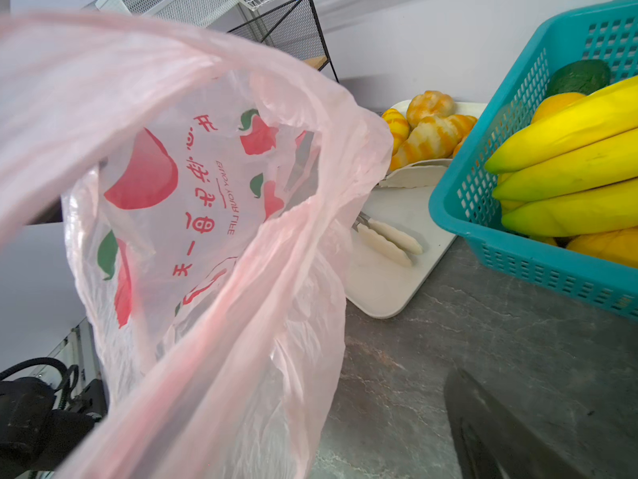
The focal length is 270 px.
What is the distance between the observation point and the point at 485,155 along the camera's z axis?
28.6 centimetres

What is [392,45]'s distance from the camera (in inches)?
19.86

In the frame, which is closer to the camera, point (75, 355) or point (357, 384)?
point (357, 384)

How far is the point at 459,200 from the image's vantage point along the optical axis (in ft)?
0.875

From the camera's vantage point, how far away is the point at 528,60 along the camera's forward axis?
1.015 feet

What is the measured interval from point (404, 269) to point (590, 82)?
0.988ft

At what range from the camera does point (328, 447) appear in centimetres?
27.6

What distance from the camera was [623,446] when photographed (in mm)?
191

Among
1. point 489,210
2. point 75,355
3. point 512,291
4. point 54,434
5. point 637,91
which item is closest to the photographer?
point 637,91

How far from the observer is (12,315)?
56.8 cm

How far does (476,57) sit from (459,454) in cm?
53.1

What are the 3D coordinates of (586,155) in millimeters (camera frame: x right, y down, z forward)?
(210, -61, 202)

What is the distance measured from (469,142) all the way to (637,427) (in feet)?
0.818

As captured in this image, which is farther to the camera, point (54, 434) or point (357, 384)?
point (54, 434)

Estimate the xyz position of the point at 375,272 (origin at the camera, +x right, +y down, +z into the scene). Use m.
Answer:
(0.076, 0.040, 0.356)

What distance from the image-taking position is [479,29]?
1.300 ft

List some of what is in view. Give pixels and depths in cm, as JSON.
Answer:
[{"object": "bananas", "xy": [601, 166], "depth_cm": 19.7}]

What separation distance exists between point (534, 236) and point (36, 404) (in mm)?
605
